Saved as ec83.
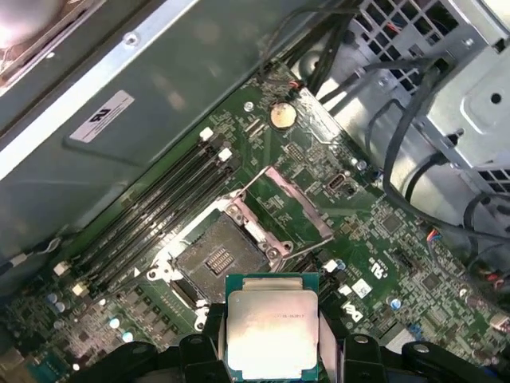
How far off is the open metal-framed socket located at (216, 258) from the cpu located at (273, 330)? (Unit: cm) approximately 11cm
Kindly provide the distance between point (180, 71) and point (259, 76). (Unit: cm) approximately 10cm
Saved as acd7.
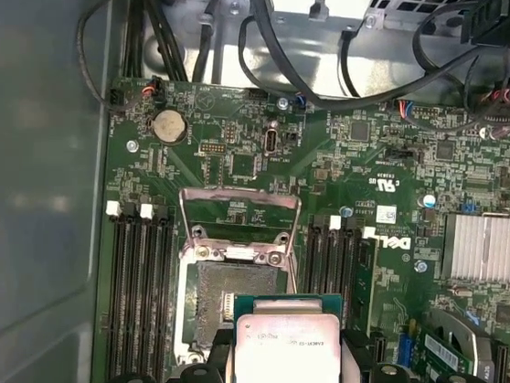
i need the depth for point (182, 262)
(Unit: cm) approximately 24cm
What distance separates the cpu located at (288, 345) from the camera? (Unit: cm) approximately 15cm
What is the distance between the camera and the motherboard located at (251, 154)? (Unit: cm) approximately 24cm
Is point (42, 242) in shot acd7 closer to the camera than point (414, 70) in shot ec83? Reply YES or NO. YES
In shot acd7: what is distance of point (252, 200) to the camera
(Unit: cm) approximately 24cm
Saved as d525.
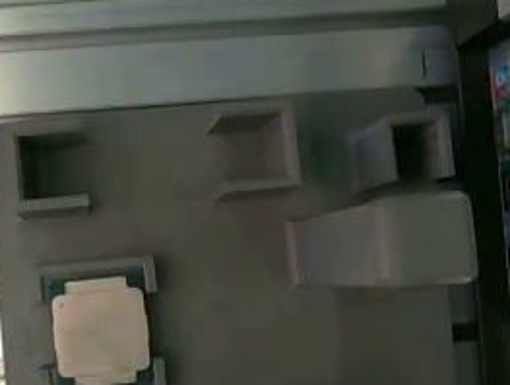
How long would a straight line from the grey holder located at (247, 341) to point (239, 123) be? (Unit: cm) approximately 10cm
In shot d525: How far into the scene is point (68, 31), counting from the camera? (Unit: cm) approximately 38cm
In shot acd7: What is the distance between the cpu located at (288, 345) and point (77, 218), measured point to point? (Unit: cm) approximately 14cm
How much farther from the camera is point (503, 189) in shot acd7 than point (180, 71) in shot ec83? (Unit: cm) 8cm
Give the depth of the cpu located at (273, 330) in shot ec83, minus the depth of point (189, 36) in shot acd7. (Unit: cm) -11cm
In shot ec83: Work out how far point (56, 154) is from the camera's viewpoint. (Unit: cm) approximately 14cm
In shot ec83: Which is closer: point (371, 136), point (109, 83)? point (109, 83)
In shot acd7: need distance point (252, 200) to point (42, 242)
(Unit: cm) approximately 12cm
